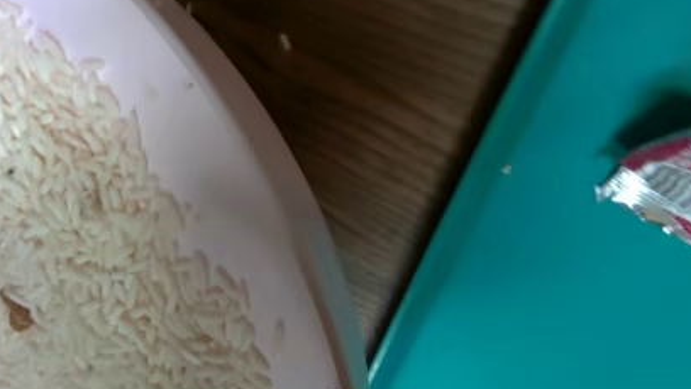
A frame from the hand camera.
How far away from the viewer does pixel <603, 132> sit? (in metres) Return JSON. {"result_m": 0.190}
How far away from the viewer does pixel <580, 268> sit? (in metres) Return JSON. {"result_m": 0.205}
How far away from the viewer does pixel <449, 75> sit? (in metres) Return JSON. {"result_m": 0.197}
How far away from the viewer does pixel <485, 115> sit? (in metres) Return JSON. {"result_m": 0.199}
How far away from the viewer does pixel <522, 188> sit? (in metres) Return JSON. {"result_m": 0.201}
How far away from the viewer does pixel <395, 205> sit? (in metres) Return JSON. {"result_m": 0.215}
